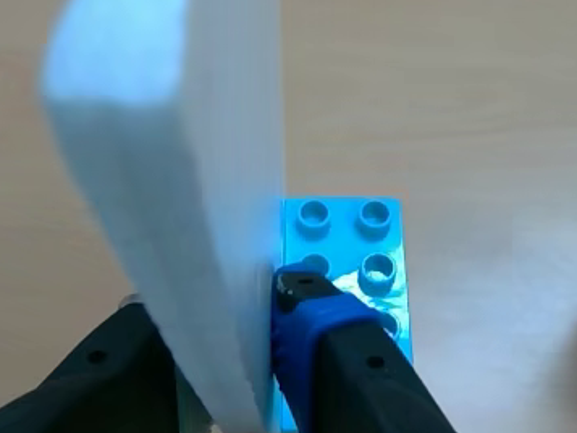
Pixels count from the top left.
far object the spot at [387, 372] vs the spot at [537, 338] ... spot at [537, 338]
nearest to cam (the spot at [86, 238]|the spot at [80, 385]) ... spot at [80, 385]
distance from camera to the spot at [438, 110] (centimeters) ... 28.2
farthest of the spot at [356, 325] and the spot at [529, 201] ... spot at [529, 201]
